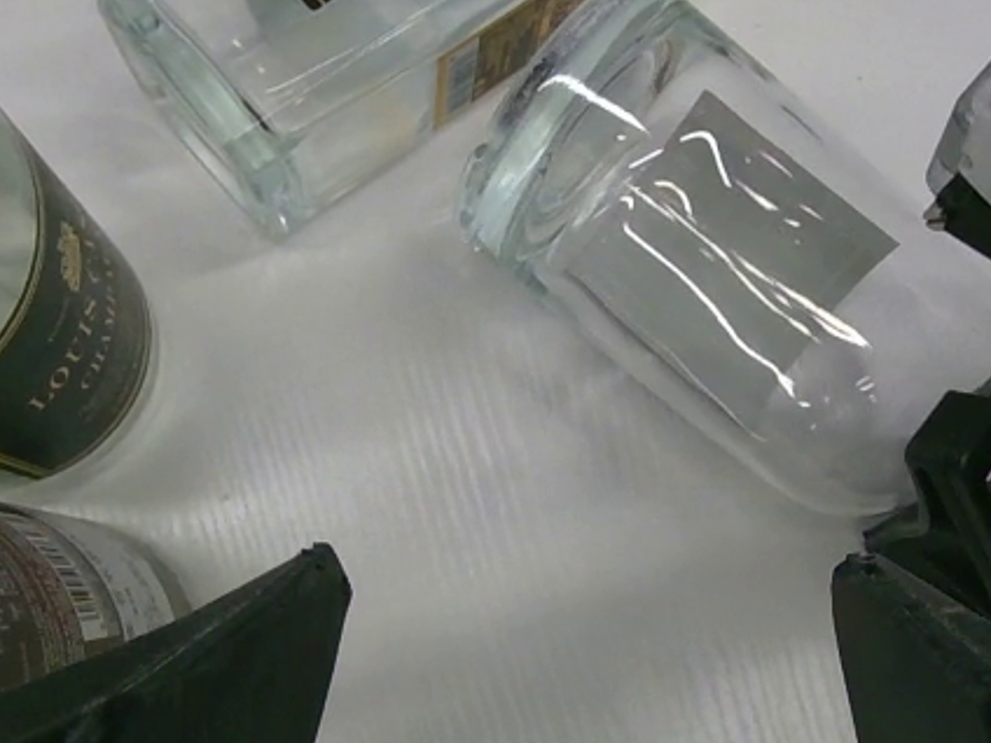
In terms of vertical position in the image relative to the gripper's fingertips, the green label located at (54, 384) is further up.
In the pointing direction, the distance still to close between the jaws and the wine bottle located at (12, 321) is 48 mm.
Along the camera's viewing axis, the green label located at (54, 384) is 198 mm out.
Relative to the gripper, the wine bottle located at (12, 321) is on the left.
